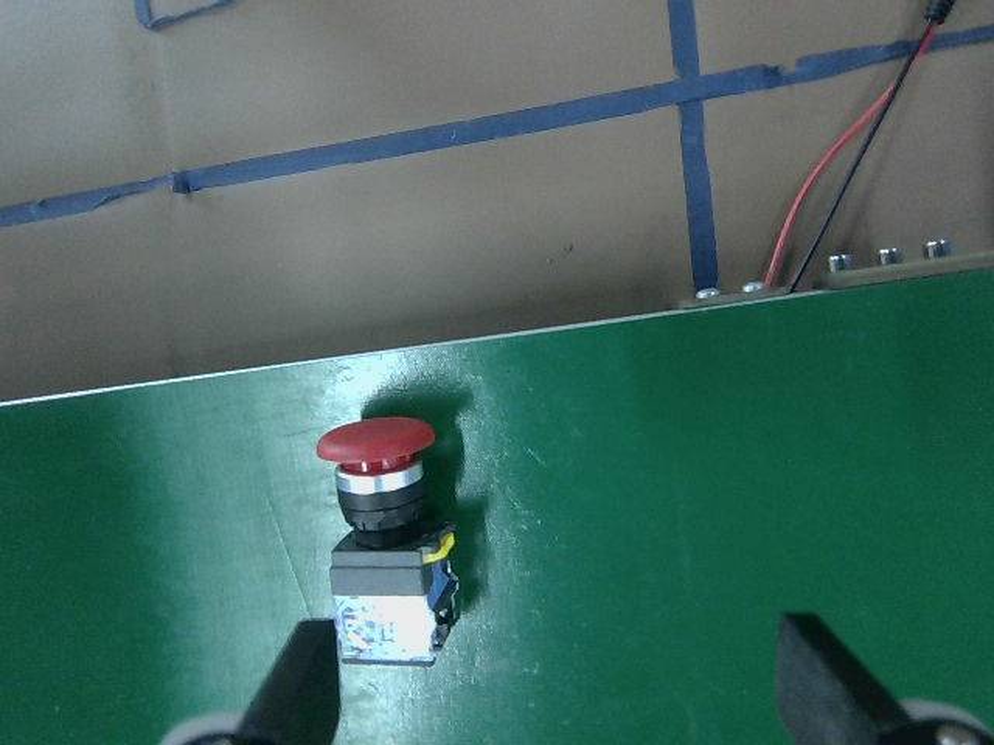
how long is the thing, the red mushroom-capped push-button
(in cm) Round it. Answer: 4 centimetres
Camera distance of the red mushroom-capped push-button, in cm? Round it. Answer: 24 centimetres
